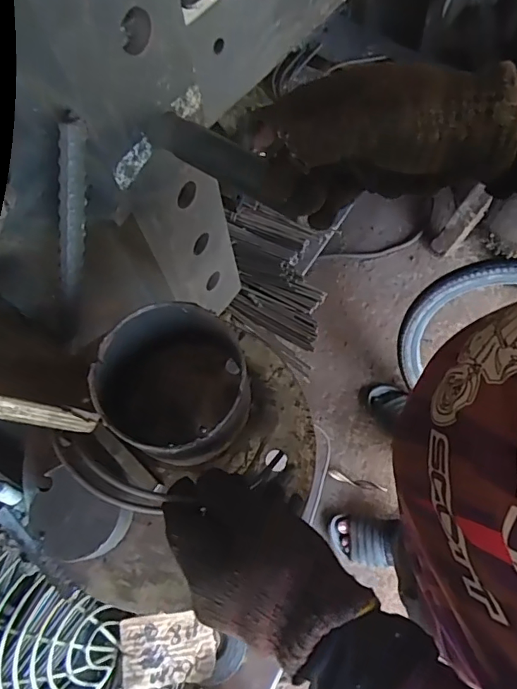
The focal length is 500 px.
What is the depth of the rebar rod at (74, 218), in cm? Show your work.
Endpoints: (73, 115), (72, 299)
Real size ≈ 15.1 cm
Size in the image = √((73 − 72)² + (299 − 115)²) = 184 px
Depth = focal length × real size / size in the image = 500 × 15.1 / 184 = 41.0 cm
